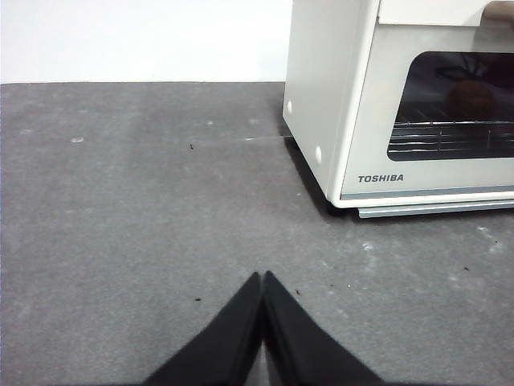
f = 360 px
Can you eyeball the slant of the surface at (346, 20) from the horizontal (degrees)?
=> 90
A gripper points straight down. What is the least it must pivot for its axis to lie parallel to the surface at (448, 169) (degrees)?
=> 1
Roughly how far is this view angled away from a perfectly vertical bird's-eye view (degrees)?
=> 57
